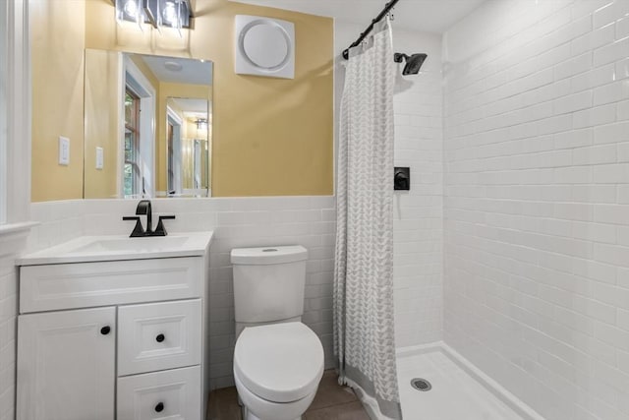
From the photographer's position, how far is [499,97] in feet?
5.58

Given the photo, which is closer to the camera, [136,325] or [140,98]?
[136,325]

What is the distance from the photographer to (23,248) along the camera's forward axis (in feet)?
3.61

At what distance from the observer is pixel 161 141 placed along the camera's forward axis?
173cm

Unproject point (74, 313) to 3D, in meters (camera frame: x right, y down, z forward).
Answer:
(-0.91, 0.39, 1.13)

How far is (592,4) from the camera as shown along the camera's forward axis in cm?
125

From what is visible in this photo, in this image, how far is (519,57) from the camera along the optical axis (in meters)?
1.59

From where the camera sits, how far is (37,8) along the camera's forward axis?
1.18 meters

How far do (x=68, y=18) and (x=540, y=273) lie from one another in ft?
8.60

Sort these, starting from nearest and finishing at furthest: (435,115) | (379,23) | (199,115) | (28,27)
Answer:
1. (28,27)
2. (379,23)
3. (199,115)
4. (435,115)

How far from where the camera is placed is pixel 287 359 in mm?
1239

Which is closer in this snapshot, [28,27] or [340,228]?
[28,27]

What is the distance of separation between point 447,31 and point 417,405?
2.39m

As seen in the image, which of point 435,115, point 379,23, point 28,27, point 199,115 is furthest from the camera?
point 435,115

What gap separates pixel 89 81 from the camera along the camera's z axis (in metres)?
1.62

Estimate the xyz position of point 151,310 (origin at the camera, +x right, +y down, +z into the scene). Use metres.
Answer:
(-0.66, 0.40, 1.20)

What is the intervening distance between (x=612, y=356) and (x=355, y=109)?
5.22 ft

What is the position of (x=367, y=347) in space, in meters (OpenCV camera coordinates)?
(0.28, 0.75, 1.62)

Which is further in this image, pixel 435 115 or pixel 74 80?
pixel 435 115

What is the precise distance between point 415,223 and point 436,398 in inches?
41.8

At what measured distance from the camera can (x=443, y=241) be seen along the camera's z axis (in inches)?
85.3

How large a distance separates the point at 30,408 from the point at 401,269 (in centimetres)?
196

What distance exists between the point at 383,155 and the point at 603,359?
125 centimetres
